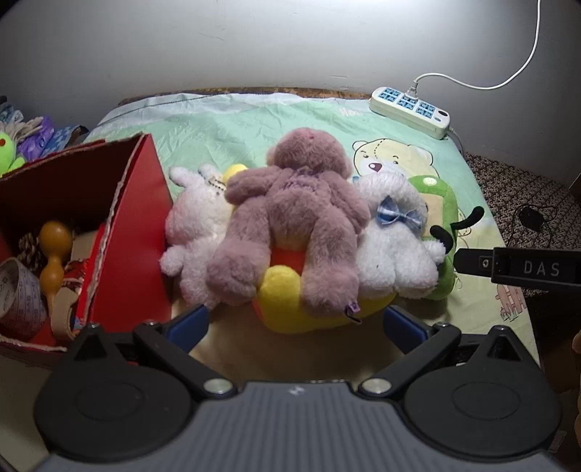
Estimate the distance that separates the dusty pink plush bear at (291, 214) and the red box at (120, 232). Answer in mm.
around 117 millimeters

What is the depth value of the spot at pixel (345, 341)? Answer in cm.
around 23.9 centimeters

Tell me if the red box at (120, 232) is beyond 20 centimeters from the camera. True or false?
false

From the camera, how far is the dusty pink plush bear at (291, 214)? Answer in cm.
around 17.5 centimeters

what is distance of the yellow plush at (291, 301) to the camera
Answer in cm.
around 16.3 centimeters

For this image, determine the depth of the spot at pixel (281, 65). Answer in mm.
around 503 millimeters

